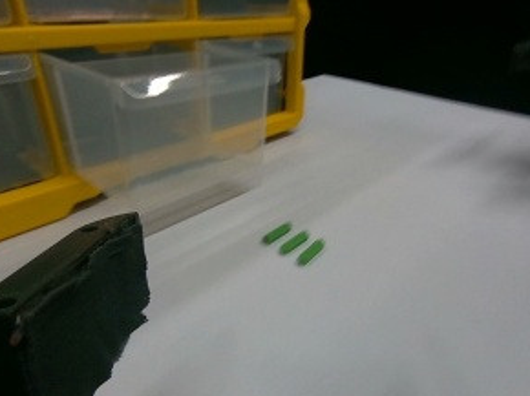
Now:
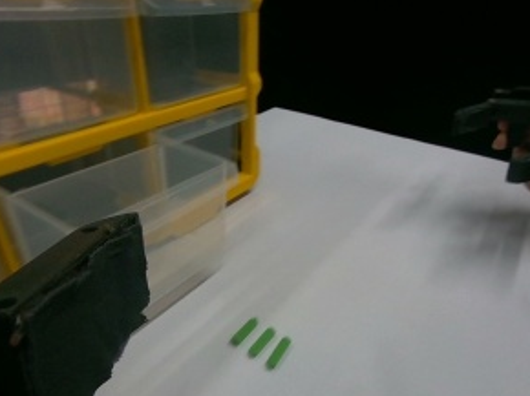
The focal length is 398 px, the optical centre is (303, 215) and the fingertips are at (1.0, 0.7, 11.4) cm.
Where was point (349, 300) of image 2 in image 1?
[389, 218]
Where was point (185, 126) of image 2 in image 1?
[231, 43]
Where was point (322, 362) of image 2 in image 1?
[356, 263]
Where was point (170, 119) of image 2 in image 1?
[218, 33]
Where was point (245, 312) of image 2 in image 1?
[279, 219]
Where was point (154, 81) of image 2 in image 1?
out of view
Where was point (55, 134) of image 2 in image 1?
[106, 21]
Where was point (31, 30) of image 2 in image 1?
out of view
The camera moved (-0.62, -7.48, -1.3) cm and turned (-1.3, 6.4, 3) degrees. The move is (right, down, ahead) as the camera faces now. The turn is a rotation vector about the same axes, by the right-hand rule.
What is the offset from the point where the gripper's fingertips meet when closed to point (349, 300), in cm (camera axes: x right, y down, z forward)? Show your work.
Match in image 1: (389, 218)
Lens distortion: small
Without the rotation = (389, 218) rotated by (1.3, -6.4, -3) degrees = (343, 206)
Disparity in y = 206 - 300 = -94 px
Pixels from centre = 206 - 215 = -9 px
Depth = (focal length · move down - pixels from centre · move ahead) / disparity = (398 · (-7.48) - (-9) · (-1.3)) / (-94) = (-2977.04 - 11.7) / (-94) = -2988.74 / (-94) = 31.8 cm
Right of the camera = (x - centre x) · depth / focal length = (349 - 303) · 31.8 / 398 = 3.7 cm
Down from the camera = (y - centre y) · depth / focal length = (300 - 215) · 31.8 / 398 = 6.8 cm
From the fingertips = (right, down, depth) - fingertips = (3.7, 6.8, 31.8) - (1.0, 0.7, 11.4) = (2.7, 6.1, 20.4) cm
Between the fingers? no
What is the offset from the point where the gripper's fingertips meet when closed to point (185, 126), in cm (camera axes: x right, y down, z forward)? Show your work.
Match in image 1: (231, 43)
Lens distortion: small
Without the rotation = (231, 43) rotated by (1.3, -6.4, -3) degrees = (173, 32)
Disparity in y = 32 - 126 = -94 px
Pixels from centre = 32 - 215 = -183 px
Depth = (focal length · move down - pixels from centre · move ahead) / disparity = (398 · (-7.48) - (-183) · (-1.3)) / (-94) = (-2977.04 - 237.9) / (-94) = -3214.94 / (-94) = 34.2 cm
Right of the camera = (x - centre x) · depth / focal length = (185 - 303) · 34.2 / 398 = -10.1 cm
Down from the camera = (y - centre y) · depth / focal length = (126 - 215) · 34.2 / 398 = -7.6 cm
From the fingertips = (right, down, depth) - fingertips = (-10.1, -7.6, 34.2) - (1.0, 0.7, 11.4) = (-11.1, -8.3, 22.8) cm
Between the fingers? no
